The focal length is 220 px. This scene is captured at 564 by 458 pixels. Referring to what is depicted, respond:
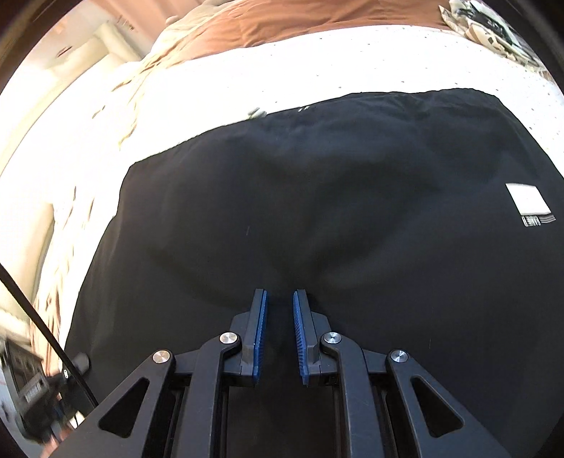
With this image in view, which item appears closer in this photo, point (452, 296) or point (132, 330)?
point (452, 296)

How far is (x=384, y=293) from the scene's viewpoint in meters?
0.100

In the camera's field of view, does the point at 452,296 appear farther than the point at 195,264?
No

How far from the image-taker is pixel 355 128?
0.130m

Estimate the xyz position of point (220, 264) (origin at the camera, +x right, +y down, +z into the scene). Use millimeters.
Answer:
(-35, 20, 123)

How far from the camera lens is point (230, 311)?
11.2cm

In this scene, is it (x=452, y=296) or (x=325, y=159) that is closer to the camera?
(x=452, y=296)

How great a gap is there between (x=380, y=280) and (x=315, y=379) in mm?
60

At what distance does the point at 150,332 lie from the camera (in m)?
0.118

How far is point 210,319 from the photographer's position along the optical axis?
0.113 m

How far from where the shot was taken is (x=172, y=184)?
145mm

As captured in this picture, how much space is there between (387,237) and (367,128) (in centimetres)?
7.2

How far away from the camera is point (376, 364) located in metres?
0.063

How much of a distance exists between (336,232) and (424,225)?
4.9 cm

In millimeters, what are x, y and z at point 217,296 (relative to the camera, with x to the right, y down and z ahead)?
(-35, 37, 117)

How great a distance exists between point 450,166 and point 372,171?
0.198 feet

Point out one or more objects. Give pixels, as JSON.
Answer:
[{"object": "white label", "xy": [528, 203]}]

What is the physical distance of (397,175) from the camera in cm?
11.3
